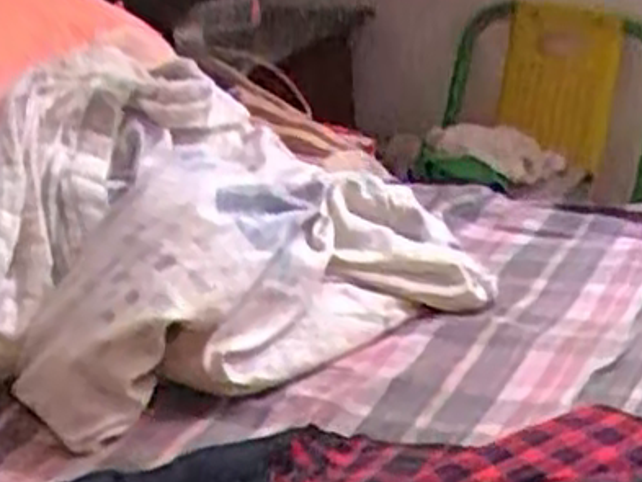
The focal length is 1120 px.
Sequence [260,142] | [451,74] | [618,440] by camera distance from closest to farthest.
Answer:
1. [618,440]
2. [260,142]
3. [451,74]

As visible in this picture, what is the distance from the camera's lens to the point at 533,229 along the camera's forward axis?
112.5cm

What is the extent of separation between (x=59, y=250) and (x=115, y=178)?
4.01 inches

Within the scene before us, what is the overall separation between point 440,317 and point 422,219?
0.310 ft

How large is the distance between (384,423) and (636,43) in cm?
67.5

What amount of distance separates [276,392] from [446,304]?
0.178m

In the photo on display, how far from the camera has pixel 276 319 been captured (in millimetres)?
861

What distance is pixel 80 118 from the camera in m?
0.992

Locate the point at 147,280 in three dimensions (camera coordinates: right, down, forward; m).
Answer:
(-0.124, 0.028, 0.811)

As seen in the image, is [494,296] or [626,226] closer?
[494,296]

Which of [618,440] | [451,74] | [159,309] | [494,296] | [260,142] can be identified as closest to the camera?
[618,440]

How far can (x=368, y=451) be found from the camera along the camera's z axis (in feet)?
2.393

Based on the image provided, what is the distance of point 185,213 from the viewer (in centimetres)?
83.3

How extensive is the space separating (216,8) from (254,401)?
0.738m

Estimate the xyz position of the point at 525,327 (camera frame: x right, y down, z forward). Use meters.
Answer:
(0.167, 0.071, 0.914)

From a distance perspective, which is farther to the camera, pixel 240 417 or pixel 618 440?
pixel 240 417

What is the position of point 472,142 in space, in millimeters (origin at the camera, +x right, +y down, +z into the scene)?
(195, -126, 1444)

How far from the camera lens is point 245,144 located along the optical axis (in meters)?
1.107

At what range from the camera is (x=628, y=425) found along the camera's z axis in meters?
0.689

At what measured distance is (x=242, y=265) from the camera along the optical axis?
32.54 inches

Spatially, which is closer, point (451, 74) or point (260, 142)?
point (260, 142)

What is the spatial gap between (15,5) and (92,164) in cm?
21.6

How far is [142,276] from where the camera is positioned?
81.5 cm
